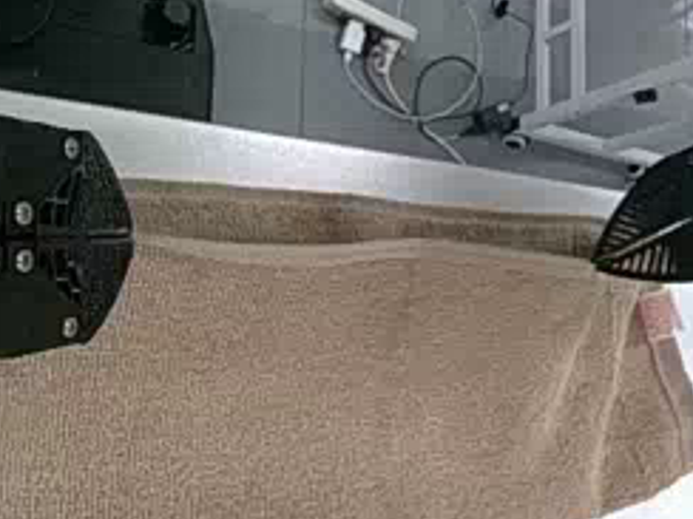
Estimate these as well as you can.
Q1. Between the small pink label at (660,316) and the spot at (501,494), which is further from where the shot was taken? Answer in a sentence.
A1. The small pink label at (660,316) is further away.

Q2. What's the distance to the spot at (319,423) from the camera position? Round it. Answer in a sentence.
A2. The depth is 28 cm.

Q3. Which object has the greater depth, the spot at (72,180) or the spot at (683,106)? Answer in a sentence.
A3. That's the spot at (683,106).

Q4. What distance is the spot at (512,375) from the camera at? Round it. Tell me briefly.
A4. 32 cm, roughly.

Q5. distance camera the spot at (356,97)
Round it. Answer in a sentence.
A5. It's roughly 124 cm from the lens.

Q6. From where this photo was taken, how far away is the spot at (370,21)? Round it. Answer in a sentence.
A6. Its depth is about 121 cm.

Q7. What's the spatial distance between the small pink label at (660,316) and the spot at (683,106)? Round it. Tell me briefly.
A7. 93 cm

